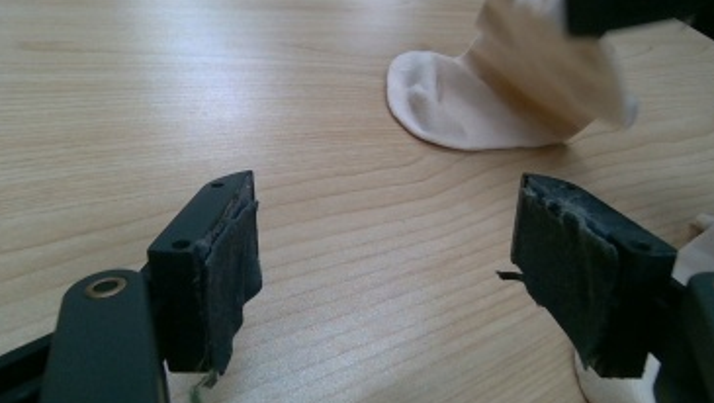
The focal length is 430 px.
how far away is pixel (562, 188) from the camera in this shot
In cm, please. 9.1 centimetres.
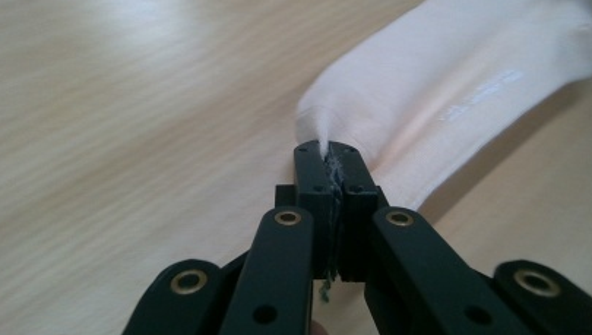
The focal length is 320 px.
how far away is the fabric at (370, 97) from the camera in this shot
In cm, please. 14.3 centimetres.
